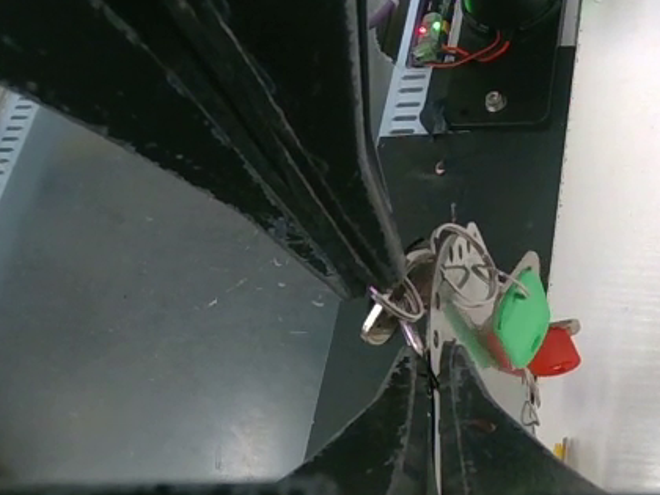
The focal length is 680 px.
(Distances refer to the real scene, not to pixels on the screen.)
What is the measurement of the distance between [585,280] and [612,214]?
0.04 m

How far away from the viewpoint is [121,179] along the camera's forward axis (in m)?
0.56

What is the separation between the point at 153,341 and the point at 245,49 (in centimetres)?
44.0

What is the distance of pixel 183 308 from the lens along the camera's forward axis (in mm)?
483

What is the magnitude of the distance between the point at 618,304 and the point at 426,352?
254mm

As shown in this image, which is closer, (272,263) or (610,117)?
(610,117)

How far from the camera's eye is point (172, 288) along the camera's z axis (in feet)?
1.62

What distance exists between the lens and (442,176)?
437mm

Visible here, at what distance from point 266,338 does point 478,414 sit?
34.9 centimetres

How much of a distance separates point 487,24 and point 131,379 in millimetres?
337

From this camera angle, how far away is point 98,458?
0.46m

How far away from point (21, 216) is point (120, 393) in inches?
8.05

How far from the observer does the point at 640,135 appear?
386mm

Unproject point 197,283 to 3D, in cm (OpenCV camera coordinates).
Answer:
(-8.8, 2.6, 48.7)

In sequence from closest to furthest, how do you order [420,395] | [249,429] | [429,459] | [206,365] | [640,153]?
[429,459]
[420,395]
[640,153]
[249,429]
[206,365]

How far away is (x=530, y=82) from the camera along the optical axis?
0.43 metres

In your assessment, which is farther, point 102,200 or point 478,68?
point 102,200

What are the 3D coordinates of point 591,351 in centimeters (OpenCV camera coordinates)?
(14.1, 5.6, 34.8)

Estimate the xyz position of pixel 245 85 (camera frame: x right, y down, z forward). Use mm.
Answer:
(-8, -15, 67)

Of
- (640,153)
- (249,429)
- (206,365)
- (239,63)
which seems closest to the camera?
(239,63)

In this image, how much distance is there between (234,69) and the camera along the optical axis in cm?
6.6

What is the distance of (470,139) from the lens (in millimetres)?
440

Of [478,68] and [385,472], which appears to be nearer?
[385,472]
